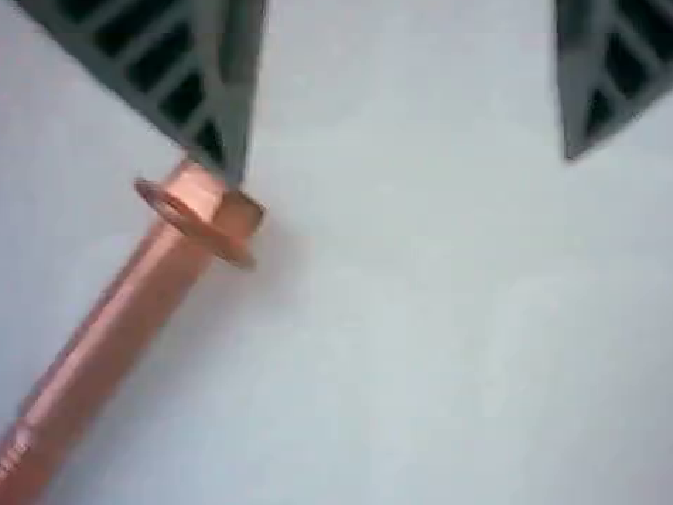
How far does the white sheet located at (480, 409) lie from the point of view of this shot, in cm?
22.1 centimetres
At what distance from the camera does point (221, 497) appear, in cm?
22.3 centimetres
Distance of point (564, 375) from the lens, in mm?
220 millimetres
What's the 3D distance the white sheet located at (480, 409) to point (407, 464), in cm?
3.2 centimetres
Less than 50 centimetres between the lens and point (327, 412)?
yep
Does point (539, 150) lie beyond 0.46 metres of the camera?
nope
